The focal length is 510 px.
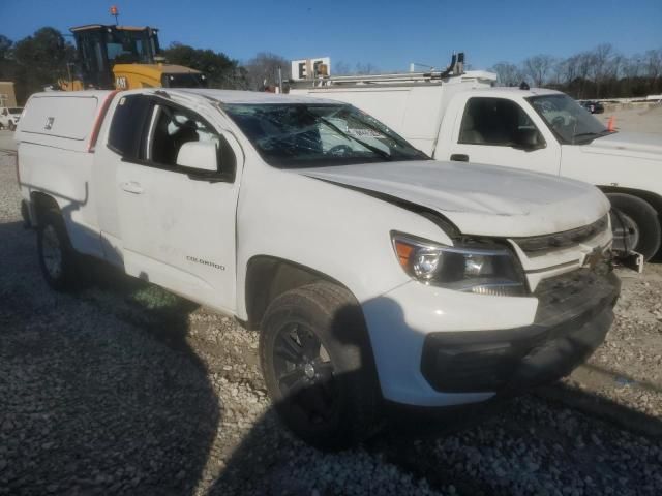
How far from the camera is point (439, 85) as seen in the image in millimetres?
6750

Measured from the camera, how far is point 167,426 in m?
2.77

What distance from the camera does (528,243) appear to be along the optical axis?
90.6 inches

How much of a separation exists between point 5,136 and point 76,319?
2673 centimetres

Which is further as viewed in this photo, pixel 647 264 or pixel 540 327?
pixel 647 264

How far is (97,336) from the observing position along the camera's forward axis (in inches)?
152

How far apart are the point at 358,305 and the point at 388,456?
853mm

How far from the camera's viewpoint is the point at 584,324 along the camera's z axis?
2432 millimetres

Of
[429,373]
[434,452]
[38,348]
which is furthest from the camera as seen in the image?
[38,348]

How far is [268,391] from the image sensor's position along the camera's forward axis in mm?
2904

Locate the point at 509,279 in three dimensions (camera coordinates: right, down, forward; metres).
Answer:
(0.77, 0.14, 2.21)

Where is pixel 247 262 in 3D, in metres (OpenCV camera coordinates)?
(-0.46, 0.08, 2.83)

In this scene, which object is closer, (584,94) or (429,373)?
(429,373)

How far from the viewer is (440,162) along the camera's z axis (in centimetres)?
371

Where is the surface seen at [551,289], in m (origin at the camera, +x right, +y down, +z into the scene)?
(1.02, 0.19, 2.36)

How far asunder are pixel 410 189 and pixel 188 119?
194 cm

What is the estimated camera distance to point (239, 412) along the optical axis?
2908 mm

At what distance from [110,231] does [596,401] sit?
3542 millimetres

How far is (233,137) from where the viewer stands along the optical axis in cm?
305

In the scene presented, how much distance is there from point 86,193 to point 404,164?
2.56 metres

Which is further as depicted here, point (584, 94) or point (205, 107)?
point (584, 94)

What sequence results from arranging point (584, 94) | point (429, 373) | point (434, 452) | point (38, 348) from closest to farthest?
1. point (429, 373)
2. point (434, 452)
3. point (38, 348)
4. point (584, 94)

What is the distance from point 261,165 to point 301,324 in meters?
0.96
